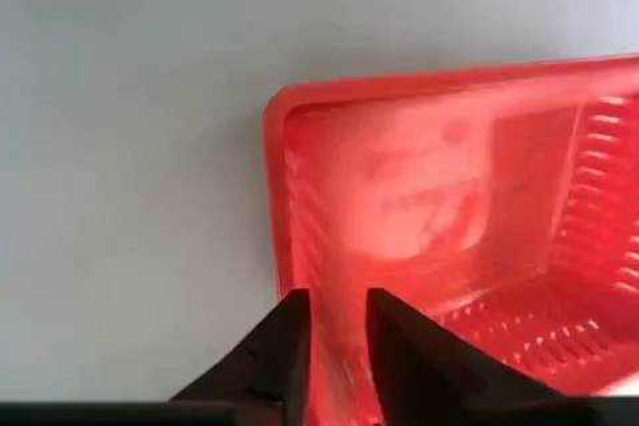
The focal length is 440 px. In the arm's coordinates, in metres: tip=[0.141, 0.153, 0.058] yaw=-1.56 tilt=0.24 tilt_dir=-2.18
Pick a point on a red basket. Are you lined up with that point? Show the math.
Red basket: at (507, 192)
Spot straight below the gripper: (297, 196)
Offset right in the image ≈ 0.084 m
Offset up in the image ≈ 0.000 m
Image right, in the arm's axes = (cos(yaw), sin(yaw)) = (cos(-1.56), sin(-1.56)) = (0.011, -1.000)
Image up, in the arm's axes = (-sin(yaw), cos(yaw)) = (1.000, 0.011)
Move = offset right * image right + offset up * image up = 0.084 * (0.011, -1.000) + 0.000 * (1.000, 0.011) = (0.001, -0.084) m
New position = tip + move = (0.141, 0.153) + (0.001, -0.084) = (0.142, 0.069) m
Distance to move = sqrt(0.001^2 + (-0.084)^2) = 0.084 m
Lined up (within 0.02 m)? 0.084 >= 0.02, so no
